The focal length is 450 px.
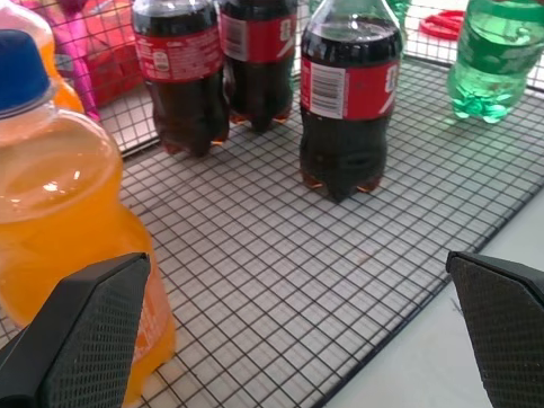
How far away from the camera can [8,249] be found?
0.14m

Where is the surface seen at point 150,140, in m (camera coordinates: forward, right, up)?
(0.391, -0.107, 0.056)

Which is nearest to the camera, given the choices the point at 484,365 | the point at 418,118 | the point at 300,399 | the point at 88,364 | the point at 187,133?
the point at 88,364

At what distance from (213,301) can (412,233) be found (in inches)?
5.34

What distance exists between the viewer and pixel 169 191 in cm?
34.1

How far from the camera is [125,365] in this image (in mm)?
85

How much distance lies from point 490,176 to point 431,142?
0.195 ft

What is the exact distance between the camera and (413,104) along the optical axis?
434 mm

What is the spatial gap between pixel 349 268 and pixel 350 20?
0.14 meters

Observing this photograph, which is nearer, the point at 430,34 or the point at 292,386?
the point at 292,386

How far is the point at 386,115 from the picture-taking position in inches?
11.07

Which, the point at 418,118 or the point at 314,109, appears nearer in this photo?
the point at 314,109

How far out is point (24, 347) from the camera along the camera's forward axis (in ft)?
0.20

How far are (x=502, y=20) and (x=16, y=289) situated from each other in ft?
1.17

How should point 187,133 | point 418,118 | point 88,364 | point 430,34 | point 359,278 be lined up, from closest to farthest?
1. point 88,364
2. point 359,278
3. point 187,133
4. point 418,118
5. point 430,34

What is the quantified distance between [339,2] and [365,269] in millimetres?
155

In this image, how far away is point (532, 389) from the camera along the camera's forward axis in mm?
74

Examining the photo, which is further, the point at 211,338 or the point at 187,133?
the point at 187,133

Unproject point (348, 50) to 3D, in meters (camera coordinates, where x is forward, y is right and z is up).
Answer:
(0.257, 0.043, 0.087)

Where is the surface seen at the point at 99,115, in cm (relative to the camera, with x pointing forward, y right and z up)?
(42.6, -16.6, 8.5)

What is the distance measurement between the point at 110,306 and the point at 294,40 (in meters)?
0.32

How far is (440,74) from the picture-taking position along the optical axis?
48.1 cm

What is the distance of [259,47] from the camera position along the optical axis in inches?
13.46
